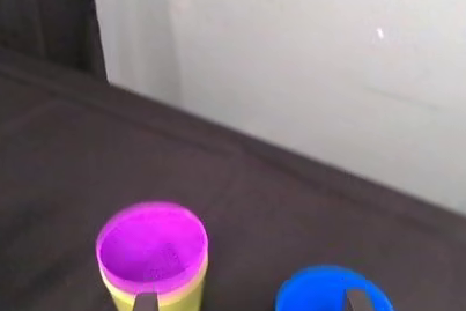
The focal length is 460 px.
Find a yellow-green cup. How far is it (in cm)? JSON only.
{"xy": [152, 247], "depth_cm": 30.2}
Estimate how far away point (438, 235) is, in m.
0.394
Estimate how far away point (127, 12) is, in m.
0.899
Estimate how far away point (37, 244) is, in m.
0.383
